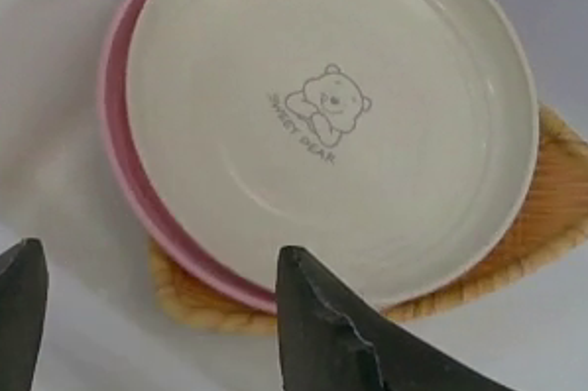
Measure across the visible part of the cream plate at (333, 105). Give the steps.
Real span ≈ 18.5 cm
Edge pixels: (128, 71), (538, 137)
Apparent span = √((538 - 128)² + (137 - 71)²) = 415 px
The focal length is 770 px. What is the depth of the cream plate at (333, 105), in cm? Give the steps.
Distance from the camera = focal length · real span / apparent span = 770 · 18.5 / 415 = 34.3 cm
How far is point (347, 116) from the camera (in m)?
0.36
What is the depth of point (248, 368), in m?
0.37
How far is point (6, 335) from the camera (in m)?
0.12
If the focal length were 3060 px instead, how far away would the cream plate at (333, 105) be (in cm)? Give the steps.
Distance from the camera = focal length · real span / apparent span = 3060 · 18.5 / 415 = 136.4 cm
